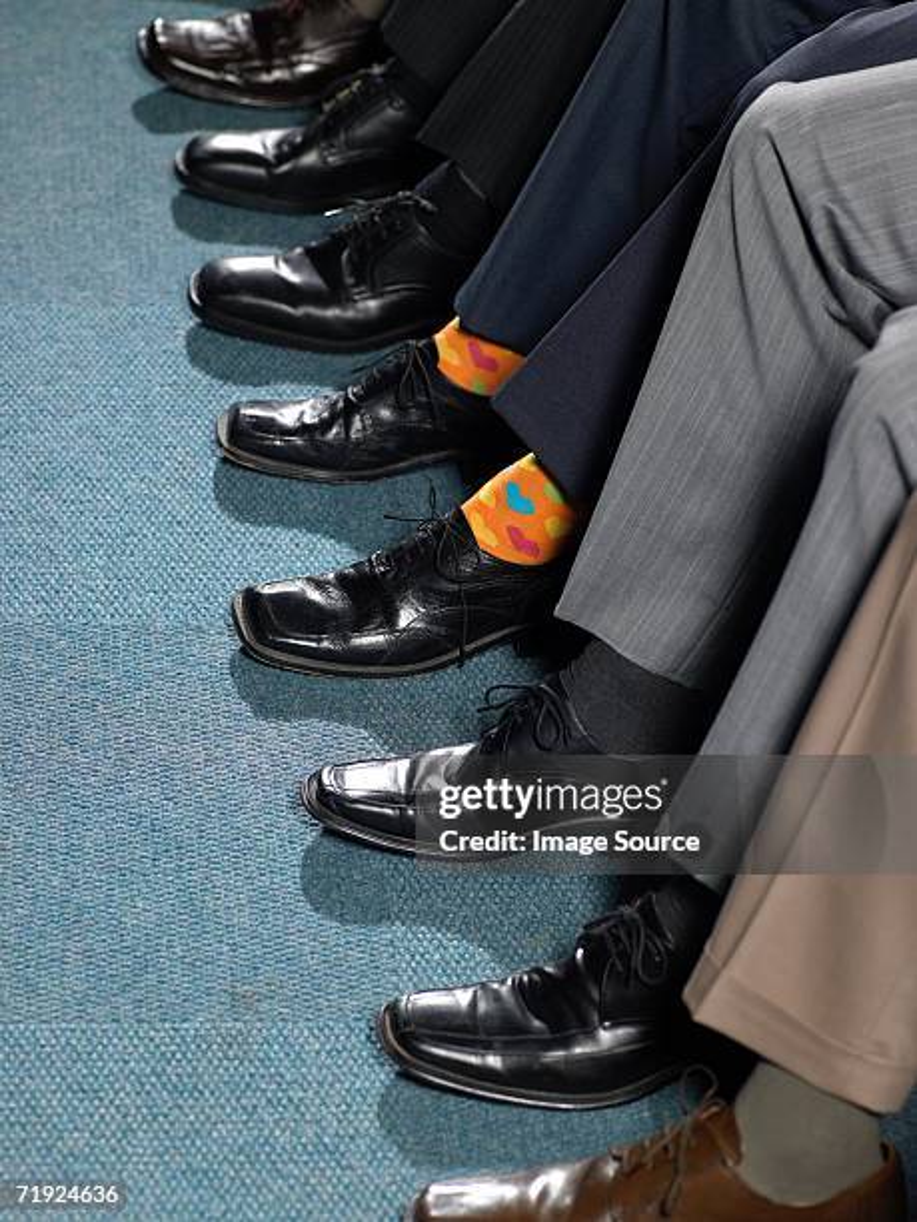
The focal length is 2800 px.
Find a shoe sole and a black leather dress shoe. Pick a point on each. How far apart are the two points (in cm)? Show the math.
Shoe sole: pixel (520, 1095), depth ≈ 184.5 cm
Black leather dress shoe: pixel (570, 1013), depth ≈ 185.5 cm
Gap across the image ≈ 6.2 cm
Depth gap = 185.5 − 184.5 = 1.0 cm
Straight-line distance = √(gap across the image² + depth gap²) = √(6.2² + 1.0²) = 6.3 cm
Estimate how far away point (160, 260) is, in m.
2.55
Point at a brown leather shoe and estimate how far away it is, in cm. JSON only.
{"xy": [654, 1189], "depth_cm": 173.9}
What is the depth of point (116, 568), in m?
2.21
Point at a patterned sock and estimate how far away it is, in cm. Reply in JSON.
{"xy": [522, 516], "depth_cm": 208.8}
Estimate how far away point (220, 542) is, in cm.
224.4
